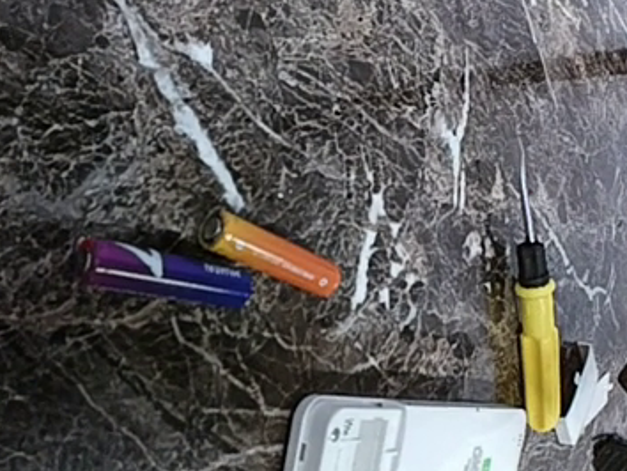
Query: how far apart the surface at <480, 4> and the surface at <376, 457>
Use inches.
Result: 8 inches.
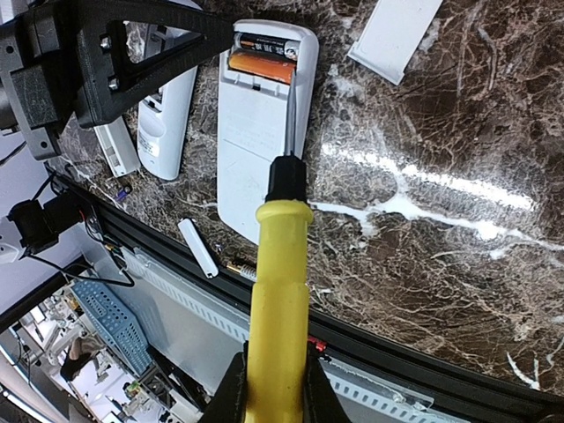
Query: how far apart the surface at <185, 182> and the surface at <378, 77>
Use inches.
Result: 7 inches.
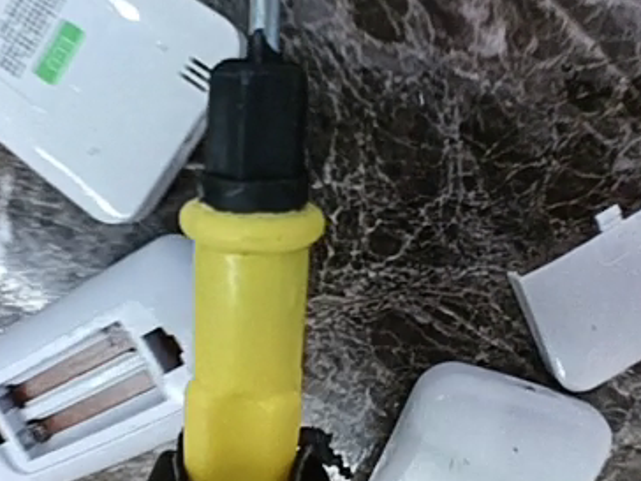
Query: how far apart the surface at <71, 184> and the surface at <529, 125>
Use inches.
Result: 4 inches.
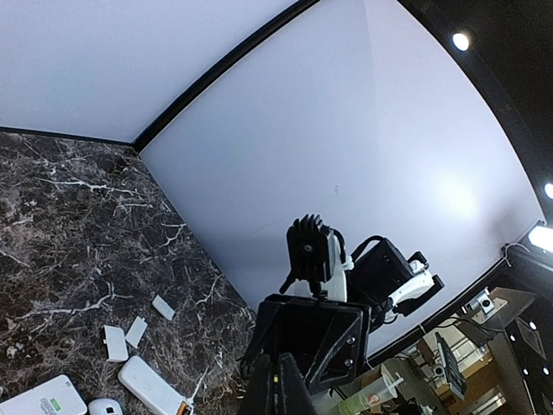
Query: how far apart the surface at <81, 290> and the surface at <422, 85>
Use inches.
Result: 37 inches.
